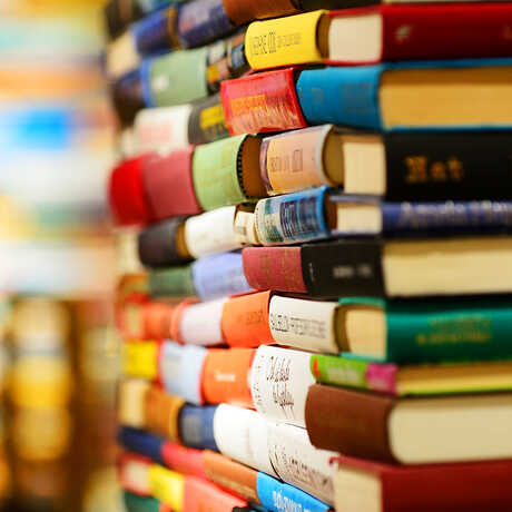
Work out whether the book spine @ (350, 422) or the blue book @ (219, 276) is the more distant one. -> the blue book
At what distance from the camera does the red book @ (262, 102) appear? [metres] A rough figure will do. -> about 1.12 m
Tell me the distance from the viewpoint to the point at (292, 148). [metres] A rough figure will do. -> about 1.08 m
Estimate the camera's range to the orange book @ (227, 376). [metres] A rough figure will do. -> about 1.20 m
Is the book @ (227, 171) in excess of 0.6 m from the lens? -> yes
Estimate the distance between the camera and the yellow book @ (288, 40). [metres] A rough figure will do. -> about 1.08 m
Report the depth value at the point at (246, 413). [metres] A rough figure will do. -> about 1.18 m
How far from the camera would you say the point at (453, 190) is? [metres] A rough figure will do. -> about 1.00 m
